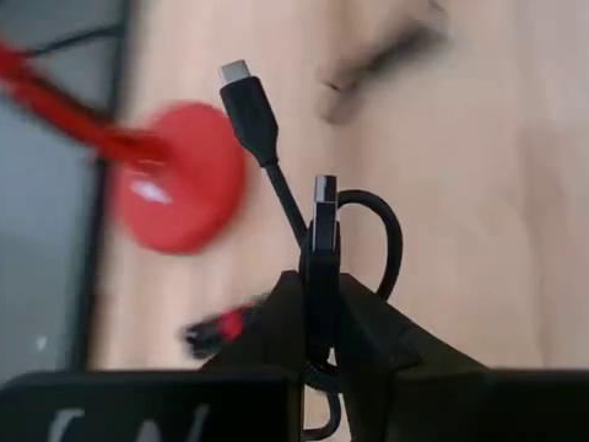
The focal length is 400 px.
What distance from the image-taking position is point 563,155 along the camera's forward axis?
0.266m

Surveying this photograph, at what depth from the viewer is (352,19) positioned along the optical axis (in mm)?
354

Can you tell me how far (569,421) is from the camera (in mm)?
37

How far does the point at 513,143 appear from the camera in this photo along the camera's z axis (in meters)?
0.280

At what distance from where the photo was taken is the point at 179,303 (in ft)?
1.189

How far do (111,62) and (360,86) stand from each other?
0.990ft

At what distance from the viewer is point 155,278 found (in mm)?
380

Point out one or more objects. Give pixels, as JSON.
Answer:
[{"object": "black USB cable", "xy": [300, 231]}]

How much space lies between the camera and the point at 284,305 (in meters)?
0.083

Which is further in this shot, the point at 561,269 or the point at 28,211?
the point at 28,211

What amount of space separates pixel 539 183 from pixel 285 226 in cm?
18.7

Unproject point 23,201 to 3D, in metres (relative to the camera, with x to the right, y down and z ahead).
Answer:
(-0.348, -0.024, 0.497)

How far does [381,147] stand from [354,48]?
9.8 cm

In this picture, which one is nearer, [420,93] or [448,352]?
[448,352]

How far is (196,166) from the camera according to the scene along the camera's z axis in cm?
35.6

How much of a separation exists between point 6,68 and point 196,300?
0.222m

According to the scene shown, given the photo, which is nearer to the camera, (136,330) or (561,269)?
(561,269)

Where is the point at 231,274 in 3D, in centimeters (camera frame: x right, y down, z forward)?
(-5.6, 4.7, 34.7)
